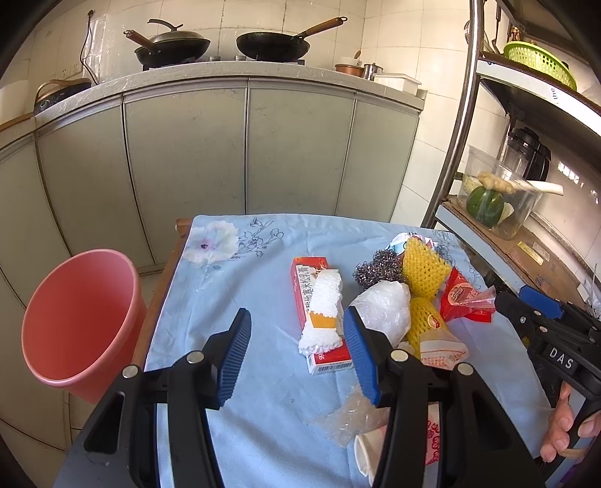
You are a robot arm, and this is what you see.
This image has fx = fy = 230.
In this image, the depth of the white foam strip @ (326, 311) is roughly 20.3 cm.
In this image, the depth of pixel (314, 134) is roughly 74.1 cm.
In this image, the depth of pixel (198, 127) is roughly 58.0 cm.
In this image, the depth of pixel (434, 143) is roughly 80.2 cm.
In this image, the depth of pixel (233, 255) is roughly 30.1 cm.
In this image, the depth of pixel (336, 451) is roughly 13.6 cm.
